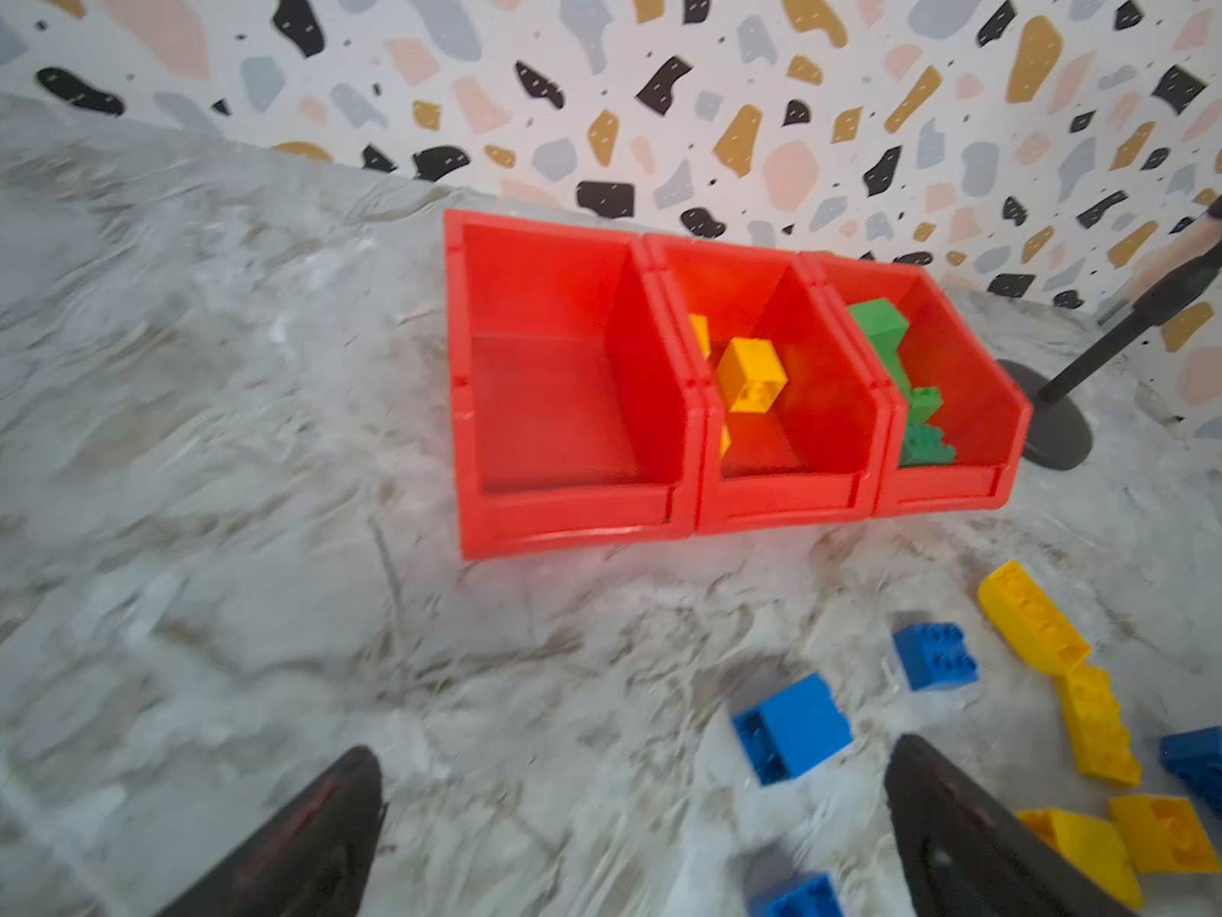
Question: Putting the yellow brick at (1041, 635) and the yellow cube at (751, 371) in a lunchbox without changing their sideways order in the image, on which side does the yellow cube at (751, 371) end up: left or right? Format: JSON
Answer: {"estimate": "left"}

Question: With only the camera's flash lighting them and equally reflective surfaces, which should I tell someone will look brighter, the blue cube at (796, 727) or the yellow cube at (751, 371)? Format: JSON
Answer: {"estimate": "the blue cube"}

Question: Sliding the blue cube at (796, 727) toward the yellow brick at (1041, 635)? Push it left or right, as the camera sees it? Format: JSON
Answer: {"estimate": "right"}

Question: Which side edge of the frame is the blue cube at (796, 727) farthest from: left or right? Format: JSON
Answer: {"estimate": "left"}

